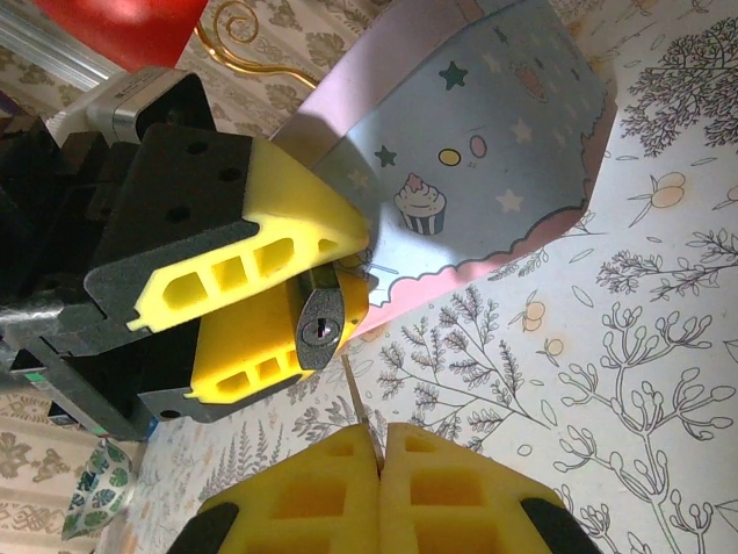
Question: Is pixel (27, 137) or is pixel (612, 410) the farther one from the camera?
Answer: Pixel (612, 410).

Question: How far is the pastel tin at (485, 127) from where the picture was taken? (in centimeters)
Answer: Approximately 11.8 cm.

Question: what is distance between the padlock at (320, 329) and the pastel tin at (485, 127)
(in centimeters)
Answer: Approximately 7.0 cm.

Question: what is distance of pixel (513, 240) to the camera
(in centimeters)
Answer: Approximately 12.8 cm.

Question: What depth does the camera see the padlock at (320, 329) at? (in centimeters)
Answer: Approximately 12.6 cm.

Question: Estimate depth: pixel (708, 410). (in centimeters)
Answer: Approximately 13.1 cm.

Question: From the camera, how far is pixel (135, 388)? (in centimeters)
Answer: Approximately 13.8 cm.

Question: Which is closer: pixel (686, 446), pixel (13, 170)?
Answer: Pixel (13, 170).

